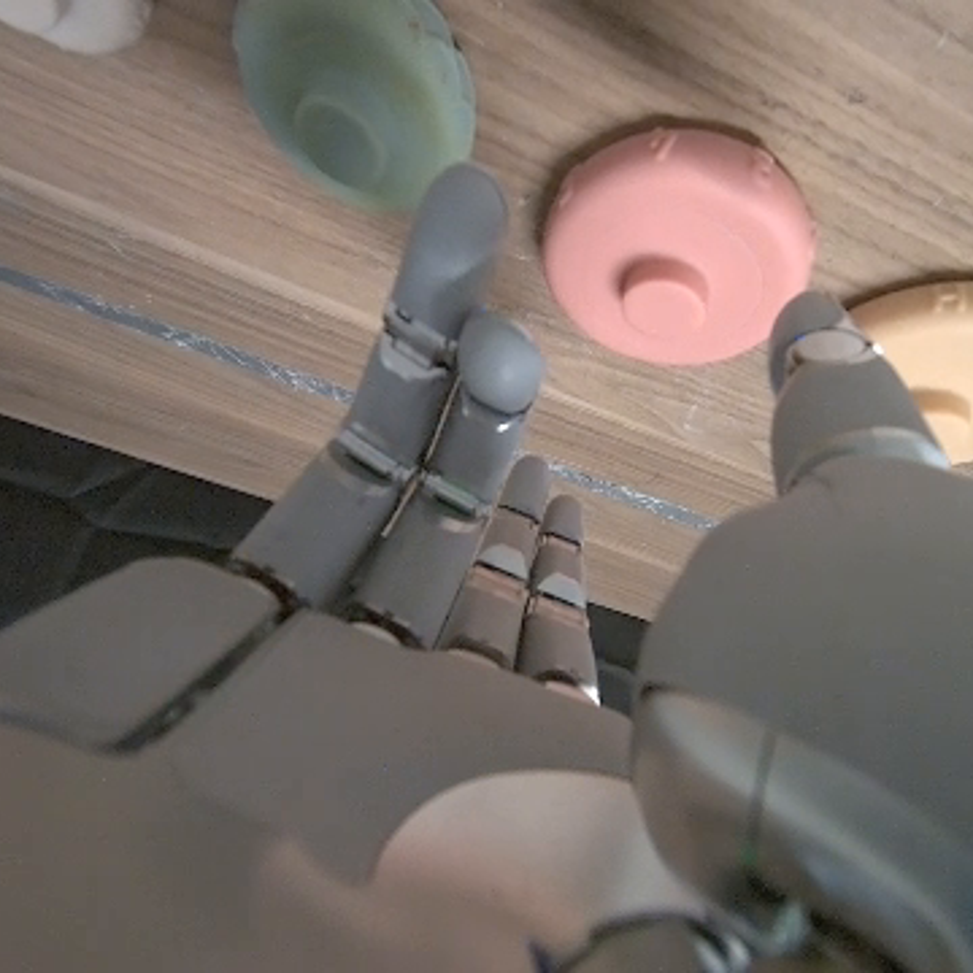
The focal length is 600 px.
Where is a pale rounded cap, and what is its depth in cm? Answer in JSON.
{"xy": [677, 233], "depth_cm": 17.0}
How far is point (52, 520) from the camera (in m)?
0.492
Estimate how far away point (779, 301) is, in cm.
18.3
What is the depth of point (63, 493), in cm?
49.9
